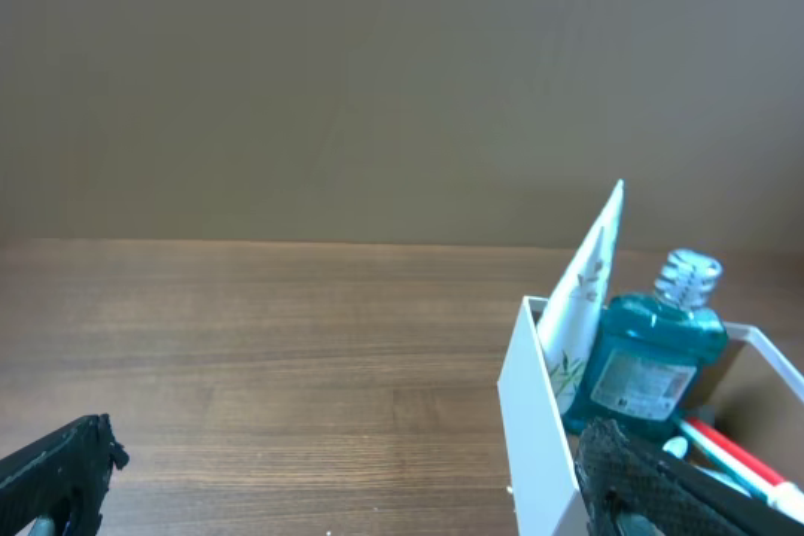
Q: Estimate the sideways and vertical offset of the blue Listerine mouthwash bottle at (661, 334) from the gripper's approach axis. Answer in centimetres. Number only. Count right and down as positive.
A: [22.3, 11.8]
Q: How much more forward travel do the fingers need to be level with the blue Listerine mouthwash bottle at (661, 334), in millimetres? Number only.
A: 215
